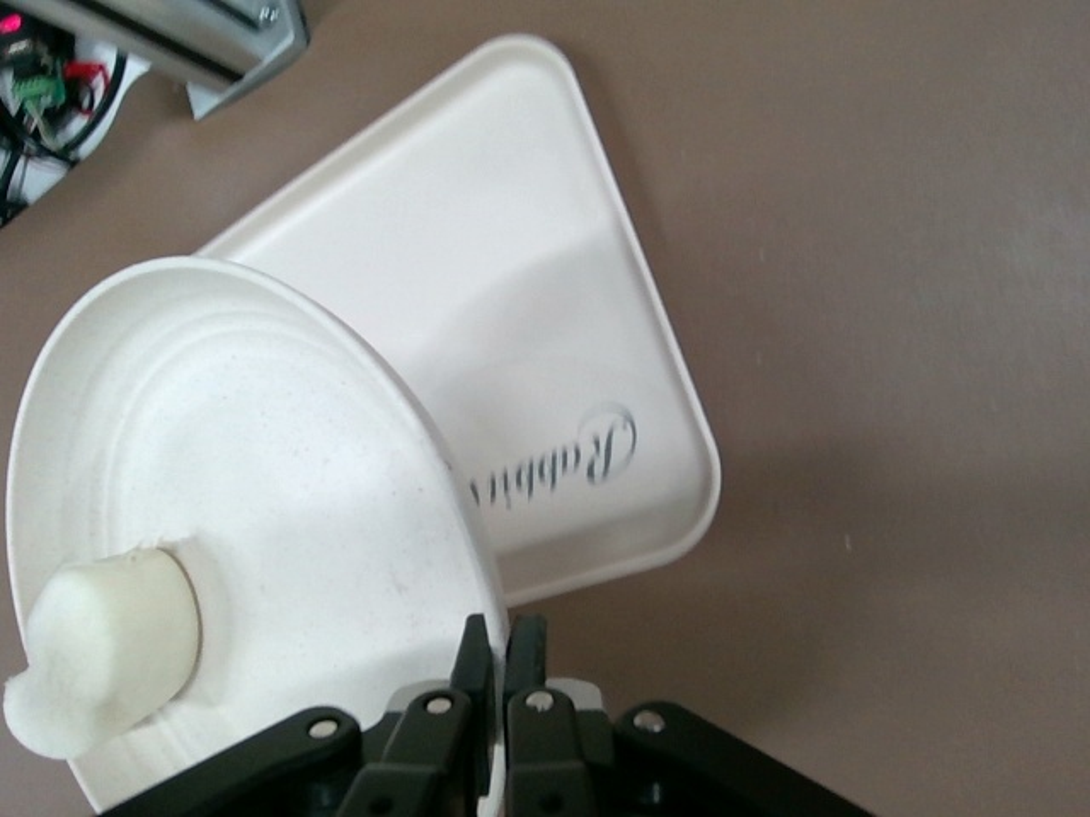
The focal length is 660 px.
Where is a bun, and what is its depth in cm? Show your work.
Position in the image: (103, 640)
Endpoints: (58, 572), (133, 723)
Size in pixels = √((133 - 58)² + (723 - 572)²) = 169 px
Actual size ≈ 4.7 cm
Depth = focal length · actual size / size in pixels = 660 · 4.7 / 169 = 18.4 cm
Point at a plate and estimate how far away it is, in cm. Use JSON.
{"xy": [256, 511], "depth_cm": 18.3}
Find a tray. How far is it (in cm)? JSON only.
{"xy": [530, 290], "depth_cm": 27.6}
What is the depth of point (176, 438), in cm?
19.2
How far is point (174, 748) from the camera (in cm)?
19.8
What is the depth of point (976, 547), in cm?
21.4
